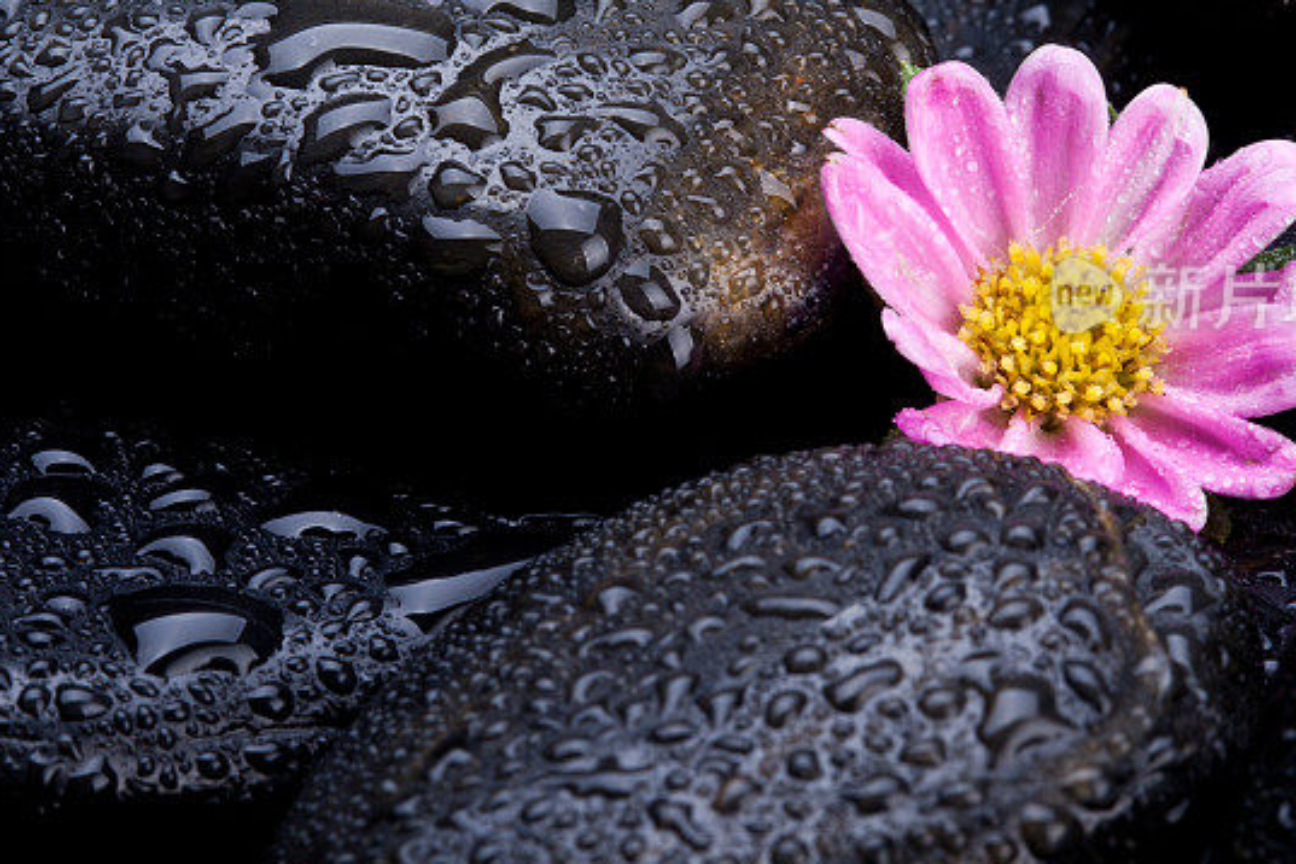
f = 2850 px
distance camera the flower petal near (968, 158)
[1] 0.13 m
[2] 0.20 m
[3] 0.08 m
Answer:
[2] 0.20 m
I'm wondering whether the flower petal near (968, 158) is less wide than 0.02 m.
[1] No
[2] Yes
Answer:
[2] Yes
Guess how far the wet black pebble near (401, 133) is from the lens.
[1] 0.11 m
[2] 0.59 m
[3] 0.19 m
[4] 0.34 m
Answer:
[3] 0.19 m
